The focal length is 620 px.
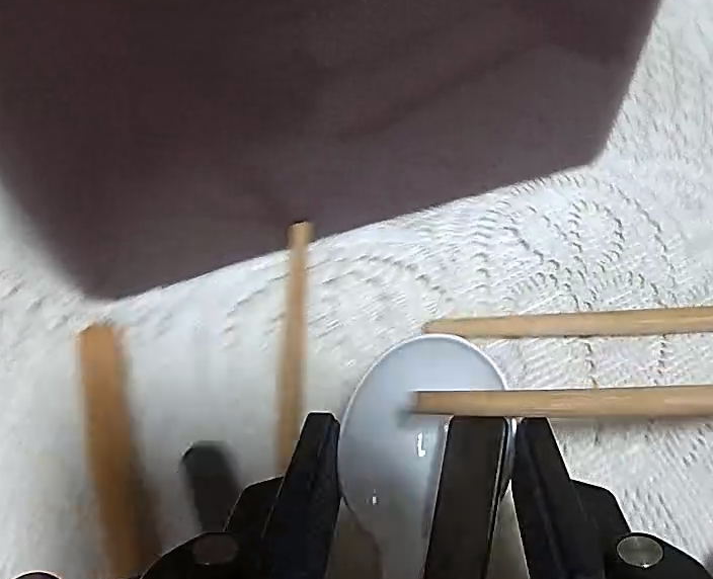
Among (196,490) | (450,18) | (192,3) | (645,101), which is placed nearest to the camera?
(192,3)

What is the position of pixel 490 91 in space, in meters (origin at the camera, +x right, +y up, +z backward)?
(0.033, 0.050, -0.148)

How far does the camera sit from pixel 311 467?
103mm

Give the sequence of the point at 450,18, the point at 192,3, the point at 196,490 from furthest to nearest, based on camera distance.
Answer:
the point at 196,490 > the point at 450,18 > the point at 192,3

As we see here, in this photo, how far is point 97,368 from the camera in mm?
159

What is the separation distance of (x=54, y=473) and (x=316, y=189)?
10.3cm

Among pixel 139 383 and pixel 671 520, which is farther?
pixel 139 383

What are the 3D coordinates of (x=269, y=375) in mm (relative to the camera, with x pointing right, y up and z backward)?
(-22, -22, -159)

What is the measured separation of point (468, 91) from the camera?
0.478 feet

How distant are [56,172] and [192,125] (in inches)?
1.33

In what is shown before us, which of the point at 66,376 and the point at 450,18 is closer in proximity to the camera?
the point at 450,18

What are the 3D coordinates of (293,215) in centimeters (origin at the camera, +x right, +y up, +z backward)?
(-1.7, 2.0, -16.5)

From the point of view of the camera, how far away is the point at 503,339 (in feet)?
0.532

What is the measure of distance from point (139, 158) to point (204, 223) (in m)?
0.030

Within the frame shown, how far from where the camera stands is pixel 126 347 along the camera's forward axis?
16.4cm

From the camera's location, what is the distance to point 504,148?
169mm

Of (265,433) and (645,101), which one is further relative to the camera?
(645,101)

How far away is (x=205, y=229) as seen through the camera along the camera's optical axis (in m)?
0.159

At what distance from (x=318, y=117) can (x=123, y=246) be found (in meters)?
0.061

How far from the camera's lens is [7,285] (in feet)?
0.571

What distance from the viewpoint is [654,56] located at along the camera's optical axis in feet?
0.719

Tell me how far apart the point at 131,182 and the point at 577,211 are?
12.9 centimetres

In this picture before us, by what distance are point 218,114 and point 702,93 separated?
0.188 metres
